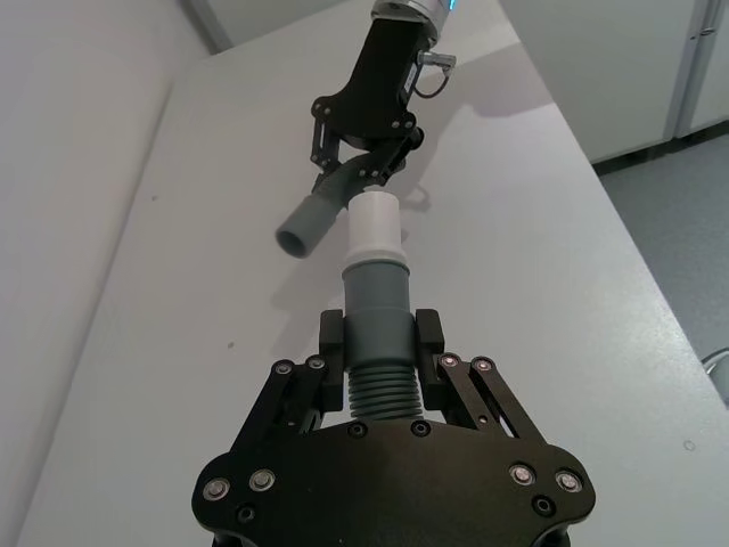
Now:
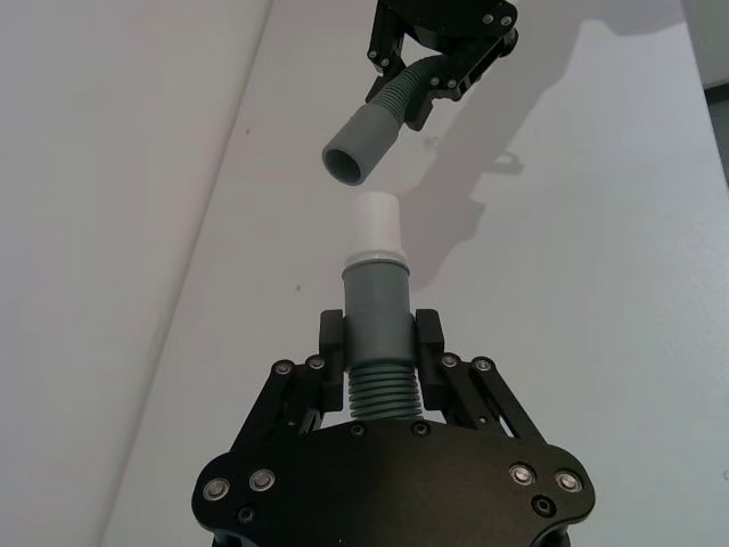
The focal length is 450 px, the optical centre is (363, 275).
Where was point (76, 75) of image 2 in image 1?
out of view
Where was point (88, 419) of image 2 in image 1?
out of view
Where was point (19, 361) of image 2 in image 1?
out of view
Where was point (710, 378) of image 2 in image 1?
[644, 364]
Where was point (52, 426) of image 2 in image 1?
out of view
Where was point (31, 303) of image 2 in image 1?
out of view
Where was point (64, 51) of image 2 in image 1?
out of view
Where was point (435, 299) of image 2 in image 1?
hidden
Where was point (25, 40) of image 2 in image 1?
out of view
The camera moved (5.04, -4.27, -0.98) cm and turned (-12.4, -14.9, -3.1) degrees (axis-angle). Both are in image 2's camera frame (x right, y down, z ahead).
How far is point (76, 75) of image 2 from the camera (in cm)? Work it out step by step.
Same point in image 1: out of view, so can't triangulate
Estimated depth: about 35.7 cm
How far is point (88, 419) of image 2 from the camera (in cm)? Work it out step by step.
Same point in image 1: out of view, so can't triangulate
Estimated depth: about 34.2 cm
